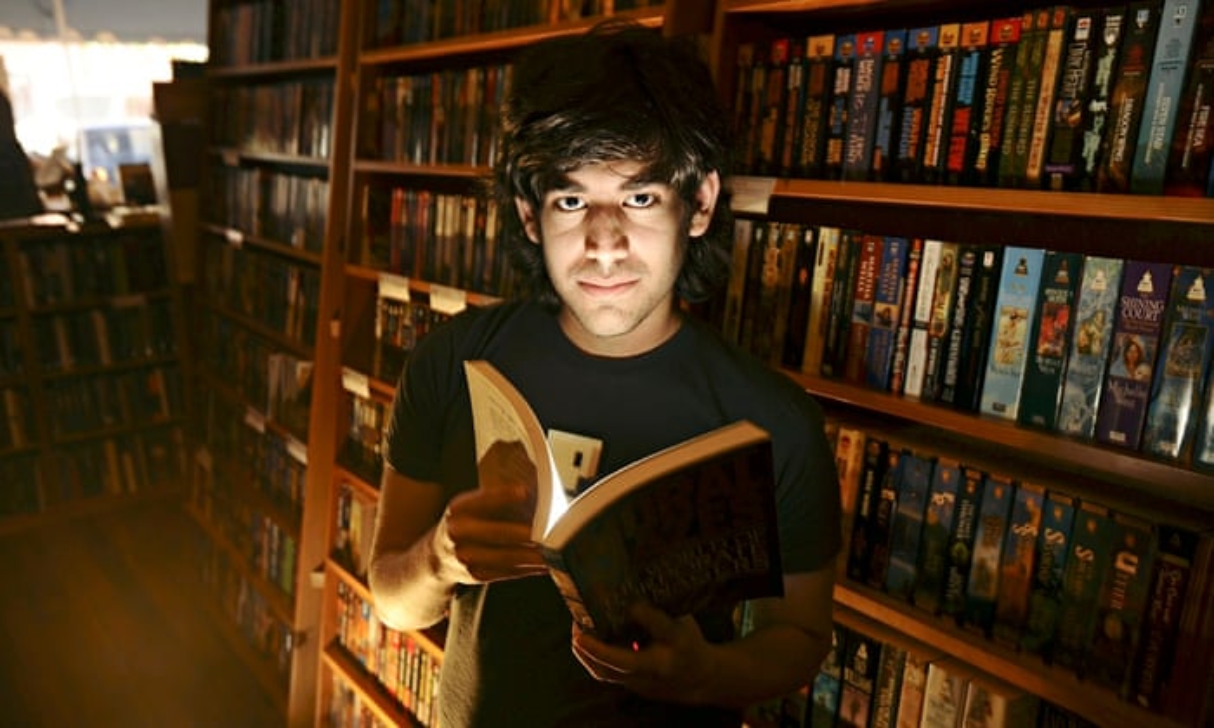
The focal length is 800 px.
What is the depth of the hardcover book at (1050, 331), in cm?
94.2
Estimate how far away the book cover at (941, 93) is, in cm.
101.0
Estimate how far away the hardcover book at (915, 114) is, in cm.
103.0
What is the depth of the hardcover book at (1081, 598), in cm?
92.8
